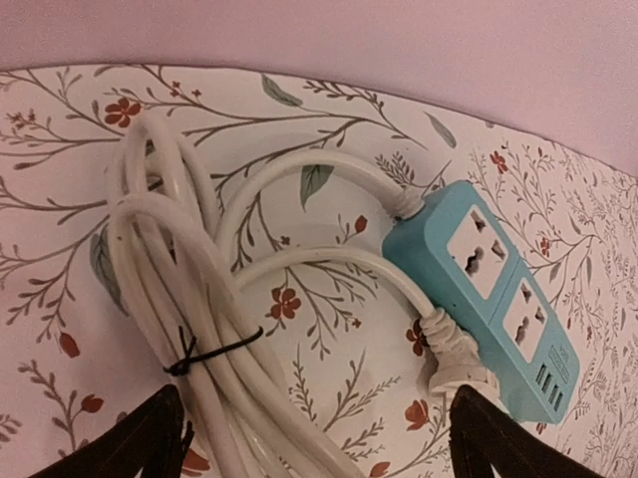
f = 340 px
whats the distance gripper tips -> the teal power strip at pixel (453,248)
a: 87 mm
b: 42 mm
a
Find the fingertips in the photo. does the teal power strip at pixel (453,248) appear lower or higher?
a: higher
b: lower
a
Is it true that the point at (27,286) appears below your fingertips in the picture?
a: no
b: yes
a
